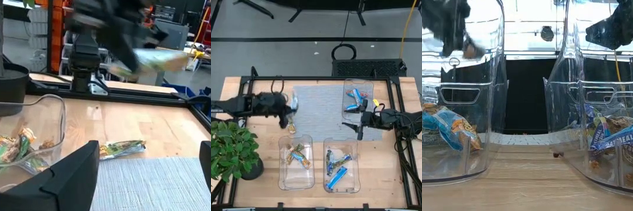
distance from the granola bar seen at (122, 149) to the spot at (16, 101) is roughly 273 millimetres
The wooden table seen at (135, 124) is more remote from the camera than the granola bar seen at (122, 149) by 125 millimetres.
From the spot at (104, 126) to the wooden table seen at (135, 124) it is 84 millimetres.
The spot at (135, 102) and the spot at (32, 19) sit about 2359 millimetres from each other.
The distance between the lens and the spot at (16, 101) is 524 millimetres.
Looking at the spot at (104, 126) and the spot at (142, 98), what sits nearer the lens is the spot at (104, 126).
